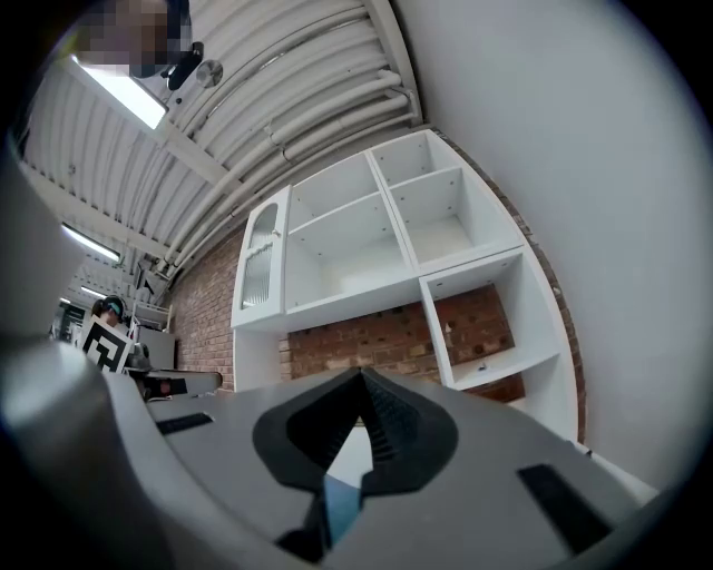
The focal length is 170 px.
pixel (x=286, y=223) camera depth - 24.4in.
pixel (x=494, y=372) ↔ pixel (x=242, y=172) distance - 70.3in.
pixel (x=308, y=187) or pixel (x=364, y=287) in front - Pixel (x=364, y=287).
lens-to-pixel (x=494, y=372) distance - 10.3in.
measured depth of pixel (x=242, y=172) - 40.1in.
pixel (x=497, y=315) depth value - 20.2in.
